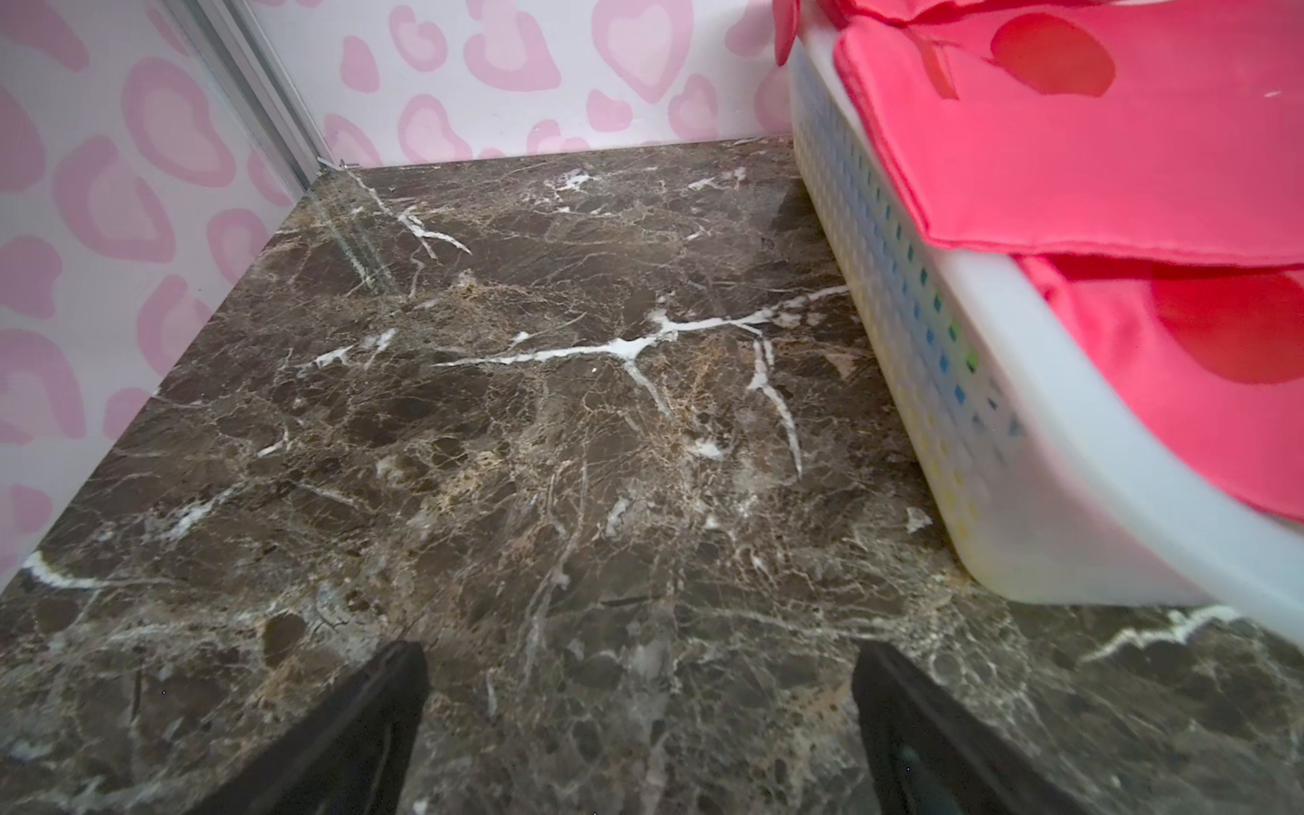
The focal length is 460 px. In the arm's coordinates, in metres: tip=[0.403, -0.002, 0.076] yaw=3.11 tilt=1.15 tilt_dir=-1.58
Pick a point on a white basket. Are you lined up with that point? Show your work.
White basket: at (1148, 521)
Where the gripper would land if lowered vertically: (650, 710)
Offset right in the image ≈ 0.077 m
Offset up in the image ≈ 0.008 m
Image right, in the arm's axes = (cos(yaw), sin(yaw)) = (cos(3.11), sin(3.11)) = (-1.000, 0.032)
Image up, in the arm's axes = (-sin(yaw), cos(yaw)) = (-0.032, -1.000)
Move = offset right × image right + offset up × image up = 0.077 × (-1.000, 0.032) + 0.008 × (-0.032, -1.000) = (-0.077, -0.006) m
Goal = tip + move = (0.403, -0.002) + (-0.077, -0.006) = (0.326, -0.008) m
Length of the move = √((-0.077)² + (-0.006)²) = 0.077 m
Lined up (within 0.02 m)? 0.077 ≥ 0.02, so no
